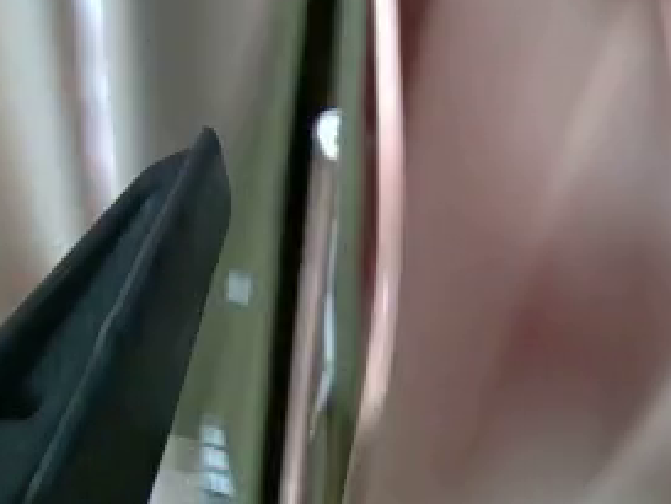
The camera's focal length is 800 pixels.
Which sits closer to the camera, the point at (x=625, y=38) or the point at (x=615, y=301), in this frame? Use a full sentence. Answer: Between the point at (x=615, y=301) and the point at (x=625, y=38), the nearer to the camera turns out to be the point at (x=625, y=38).
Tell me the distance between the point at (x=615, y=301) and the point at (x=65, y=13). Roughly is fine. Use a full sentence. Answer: The distance separating the point at (x=615, y=301) and the point at (x=65, y=13) is roughly 36 centimetres.
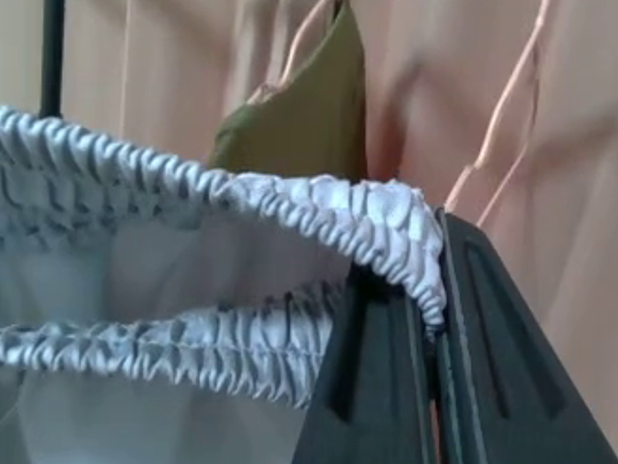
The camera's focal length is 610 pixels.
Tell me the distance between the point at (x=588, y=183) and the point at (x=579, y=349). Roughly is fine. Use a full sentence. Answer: The distance separating the point at (x=588, y=183) and the point at (x=579, y=349) is roughly 16 centimetres.
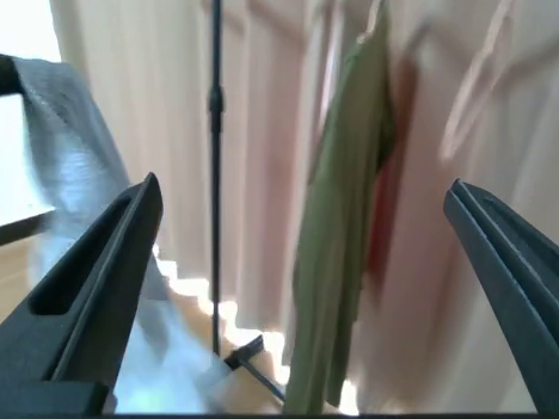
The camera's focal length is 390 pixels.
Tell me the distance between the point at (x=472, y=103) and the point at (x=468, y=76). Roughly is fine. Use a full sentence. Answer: The distance separating the point at (x=472, y=103) and the point at (x=468, y=76) is roughly 4 centimetres.
